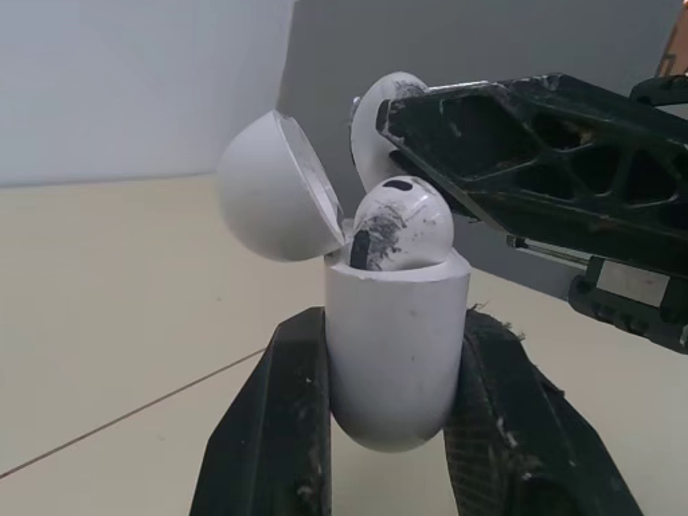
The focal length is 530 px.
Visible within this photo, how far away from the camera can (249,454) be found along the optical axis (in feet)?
0.20

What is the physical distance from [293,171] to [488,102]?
0.122 ft

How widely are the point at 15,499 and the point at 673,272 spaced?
0.812 ft

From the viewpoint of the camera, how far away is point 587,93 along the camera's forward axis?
86 mm

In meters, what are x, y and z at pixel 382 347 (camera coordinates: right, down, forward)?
(0.005, 0.012, 0.070)

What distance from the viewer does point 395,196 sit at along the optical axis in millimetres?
74

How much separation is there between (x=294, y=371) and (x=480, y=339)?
2.7cm

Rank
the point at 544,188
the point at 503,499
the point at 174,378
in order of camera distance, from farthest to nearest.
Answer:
the point at 174,378
the point at 544,188
the point at 503,499

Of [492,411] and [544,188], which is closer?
[492,411]

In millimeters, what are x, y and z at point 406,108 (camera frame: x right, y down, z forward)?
(10, -25, 89)

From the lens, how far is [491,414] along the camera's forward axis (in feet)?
0.21

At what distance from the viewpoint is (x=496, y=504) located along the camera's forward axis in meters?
0.06

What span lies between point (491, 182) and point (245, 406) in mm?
52

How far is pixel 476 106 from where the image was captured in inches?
3.45

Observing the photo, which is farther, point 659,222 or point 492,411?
point 659,222

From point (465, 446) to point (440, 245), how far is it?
0.090ft

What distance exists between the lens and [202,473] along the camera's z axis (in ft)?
0.20

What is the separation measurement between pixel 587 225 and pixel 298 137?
5.0 centimetres

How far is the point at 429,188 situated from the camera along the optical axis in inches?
3.00

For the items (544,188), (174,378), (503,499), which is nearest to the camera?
(503,499)

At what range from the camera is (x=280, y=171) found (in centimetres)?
7.0

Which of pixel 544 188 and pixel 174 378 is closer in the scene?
pixel 544 188

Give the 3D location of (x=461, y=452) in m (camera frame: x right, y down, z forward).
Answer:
(0.016, 0.027, 0.072)
